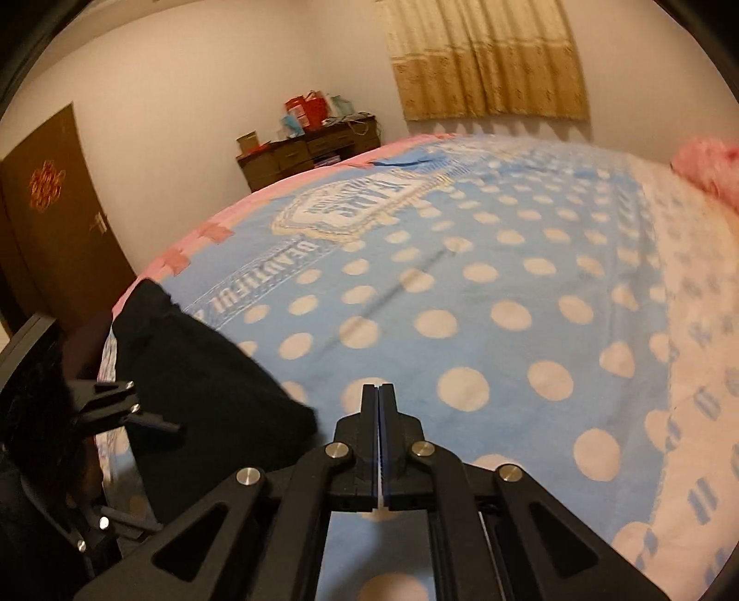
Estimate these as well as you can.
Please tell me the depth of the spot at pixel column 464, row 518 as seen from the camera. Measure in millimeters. 50 millimeters
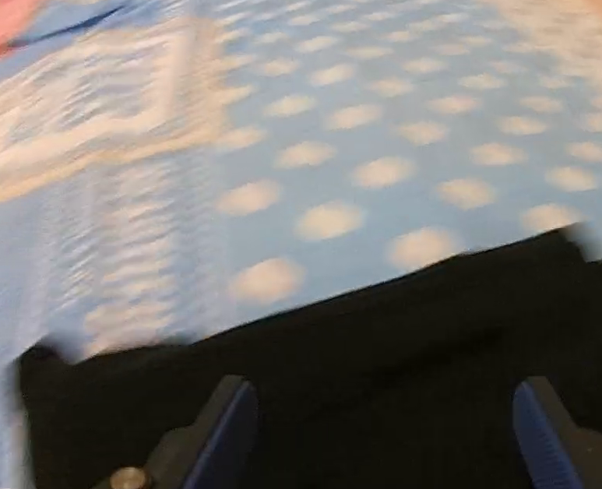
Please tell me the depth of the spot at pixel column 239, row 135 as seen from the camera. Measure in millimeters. 366 millimeters
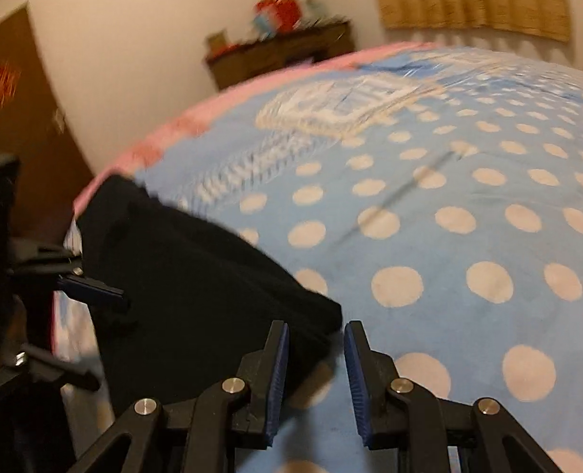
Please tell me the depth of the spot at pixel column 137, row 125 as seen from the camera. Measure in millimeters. 1956 millimeters
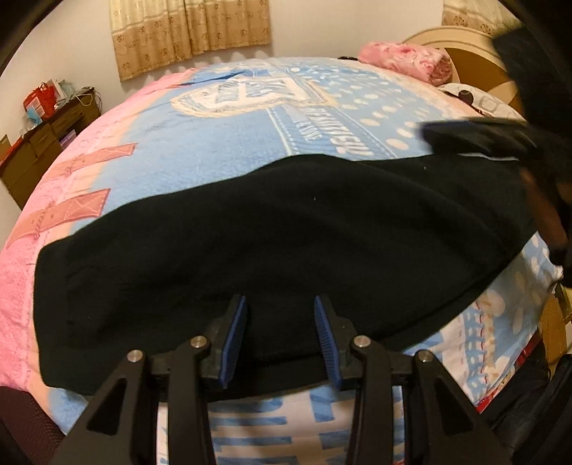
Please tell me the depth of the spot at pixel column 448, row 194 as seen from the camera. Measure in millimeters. 158 millimeters
